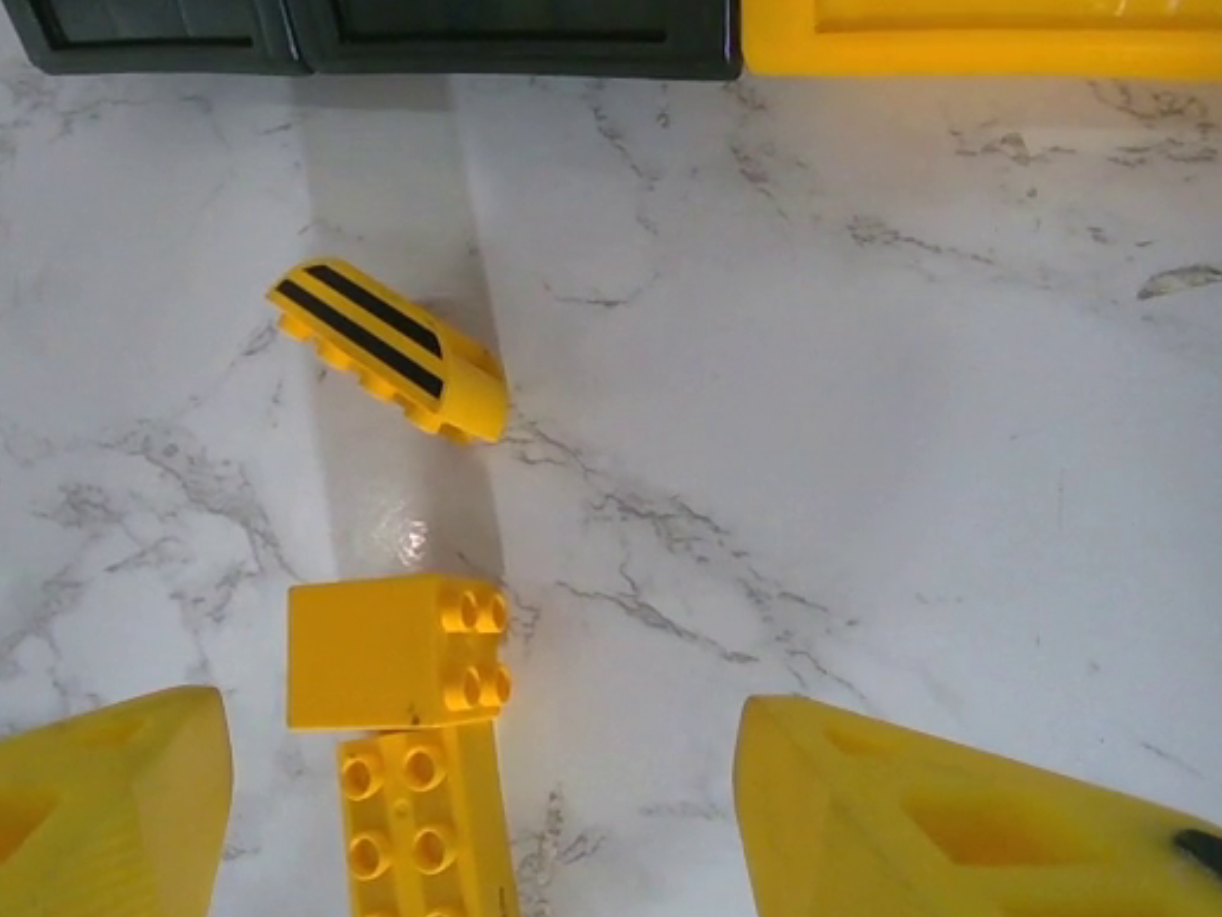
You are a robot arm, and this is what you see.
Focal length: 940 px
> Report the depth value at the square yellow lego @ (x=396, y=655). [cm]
19.9 cm
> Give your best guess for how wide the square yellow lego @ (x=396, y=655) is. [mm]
31 mm
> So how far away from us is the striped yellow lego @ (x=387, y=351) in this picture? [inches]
8.7 in
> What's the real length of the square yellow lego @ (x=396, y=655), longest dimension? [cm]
4.8 cm
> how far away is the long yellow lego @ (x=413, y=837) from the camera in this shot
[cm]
19.5 cm
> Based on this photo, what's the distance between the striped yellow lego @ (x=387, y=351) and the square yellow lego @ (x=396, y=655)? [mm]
69 mm
